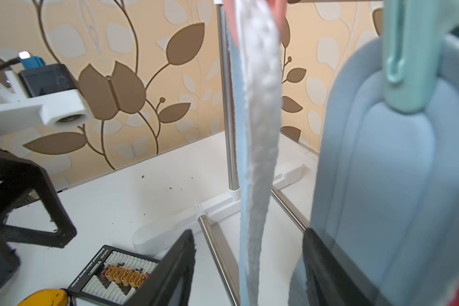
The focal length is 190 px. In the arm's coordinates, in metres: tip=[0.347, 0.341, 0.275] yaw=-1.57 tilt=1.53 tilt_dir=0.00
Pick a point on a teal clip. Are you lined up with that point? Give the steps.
Teal clip: at (427, 15)
Going straight down, the gripper lands: below the image
Gap right in the image ≈ 0.047 m
Gap up in the image ≈ -0.001 m
Image right, in the arm's axes = (cos(yaw), sin(yaw)) = (cos(-1.57), sin(-1.57)) = (0.001, -1.000)
Image up, in the arm's axes = (-sin(yaw), cos(yaw)) = (1.000, 0.001)
Move = gap right * image right + gap up * image up = 0.047 * (0.001, -1.000) + (-0.001) * (1.000, 0.001) = (-0.001, -0.047) m
Goal = tip + move = (0.347, 0.341) + (-0.001, -0.047) = (0.346, 0.294) m
Distance to move = sqrt((-0.001)^2 + (-0.047)^2) = 0.047 m
Lined up (within 0.02 m)? 0.047 >= 0.02, so no
